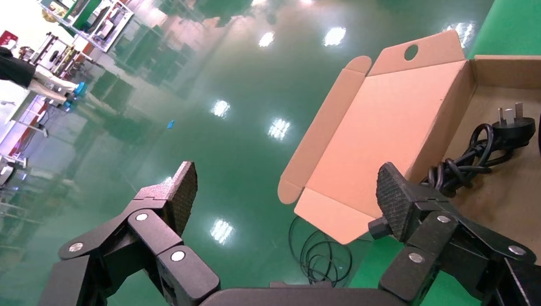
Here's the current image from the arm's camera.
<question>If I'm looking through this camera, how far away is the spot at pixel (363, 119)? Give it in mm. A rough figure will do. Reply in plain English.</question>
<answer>Approximately 466 mm.</answer>
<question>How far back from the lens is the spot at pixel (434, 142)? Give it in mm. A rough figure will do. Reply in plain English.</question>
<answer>Somewhere near 351 mm.</answer>
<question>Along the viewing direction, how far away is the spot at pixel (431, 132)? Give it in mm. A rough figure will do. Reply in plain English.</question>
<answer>346 mm or so.</answer>
